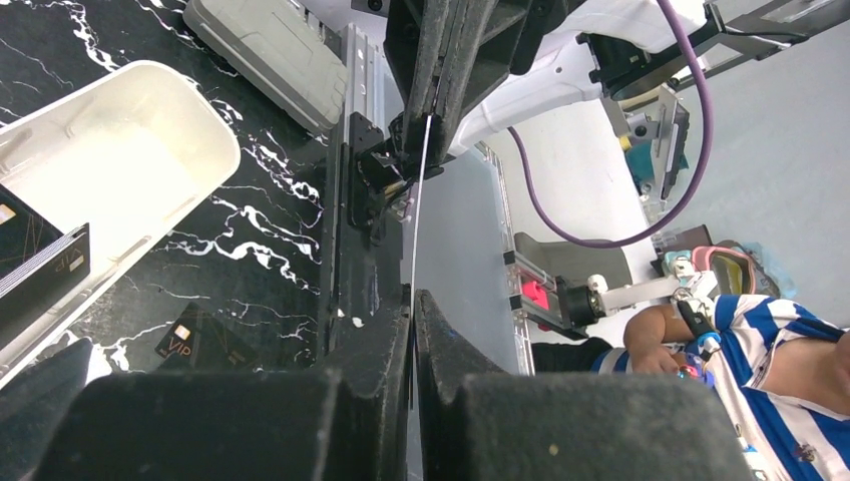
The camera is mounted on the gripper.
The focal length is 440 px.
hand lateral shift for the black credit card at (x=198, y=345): left by 7.3 inches
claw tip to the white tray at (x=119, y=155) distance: 13.4 inches
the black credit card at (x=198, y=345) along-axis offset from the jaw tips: 3.5 inches
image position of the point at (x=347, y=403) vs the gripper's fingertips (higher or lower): lower
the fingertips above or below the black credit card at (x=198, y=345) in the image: above
